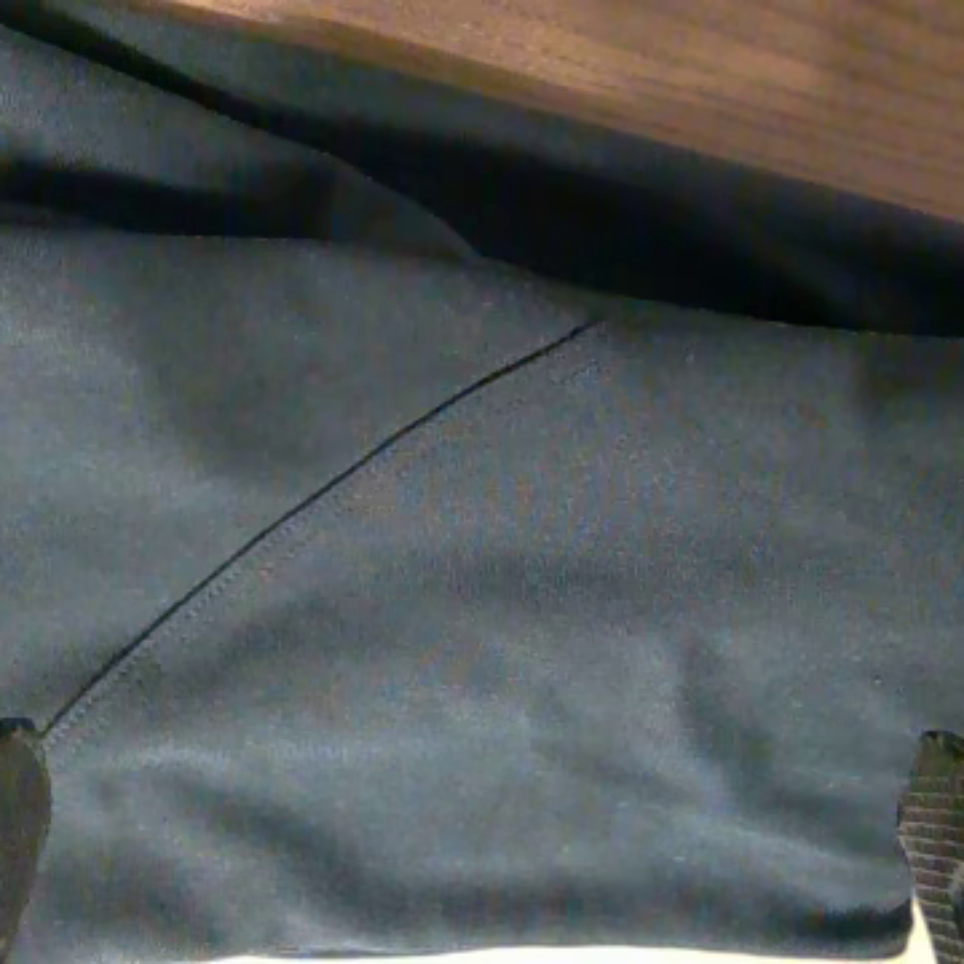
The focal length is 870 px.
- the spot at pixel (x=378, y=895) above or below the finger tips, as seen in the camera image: below
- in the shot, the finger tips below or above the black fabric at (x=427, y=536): below
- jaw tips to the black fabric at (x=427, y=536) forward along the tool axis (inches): 2.8
